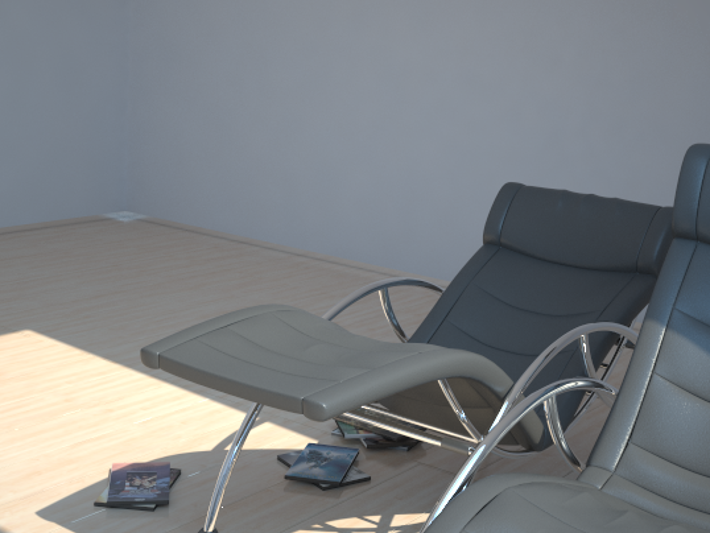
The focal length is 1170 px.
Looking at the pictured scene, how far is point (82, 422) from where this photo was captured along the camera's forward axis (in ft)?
14.6

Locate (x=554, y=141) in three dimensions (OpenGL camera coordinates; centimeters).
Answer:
(108, 67, -626)

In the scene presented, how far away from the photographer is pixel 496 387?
3236mm

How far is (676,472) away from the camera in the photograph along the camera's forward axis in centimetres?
304

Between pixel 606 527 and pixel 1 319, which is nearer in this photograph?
pixel 606 527

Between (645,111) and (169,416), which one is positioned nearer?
(169,416)

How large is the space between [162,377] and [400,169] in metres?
2.43

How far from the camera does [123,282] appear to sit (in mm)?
6568

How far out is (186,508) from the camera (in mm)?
3764

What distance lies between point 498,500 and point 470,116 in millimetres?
4230

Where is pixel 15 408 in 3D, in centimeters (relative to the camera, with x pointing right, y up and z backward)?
(-129, -53, -457)

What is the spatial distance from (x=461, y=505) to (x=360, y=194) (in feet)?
15.4

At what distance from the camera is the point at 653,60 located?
5.84 metres

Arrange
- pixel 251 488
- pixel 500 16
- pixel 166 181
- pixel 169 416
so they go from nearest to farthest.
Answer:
1. pixel 251 488
2. pixel 169 416
3. pixel 500 16
4. pixel 166 181

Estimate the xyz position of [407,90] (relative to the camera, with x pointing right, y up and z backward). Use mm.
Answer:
(306, 1034, -6813)

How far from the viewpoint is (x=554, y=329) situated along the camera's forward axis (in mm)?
3960

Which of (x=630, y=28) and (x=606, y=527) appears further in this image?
(x=630, y=28)

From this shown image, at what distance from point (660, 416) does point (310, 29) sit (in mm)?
4618

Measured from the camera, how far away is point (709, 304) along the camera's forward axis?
10.5 ft

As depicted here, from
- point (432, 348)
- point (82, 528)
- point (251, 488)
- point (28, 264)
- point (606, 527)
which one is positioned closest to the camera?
point (606, 527)

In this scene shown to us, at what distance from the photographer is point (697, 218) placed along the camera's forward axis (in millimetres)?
3313

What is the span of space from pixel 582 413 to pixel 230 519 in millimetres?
1162

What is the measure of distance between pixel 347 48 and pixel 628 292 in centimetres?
352
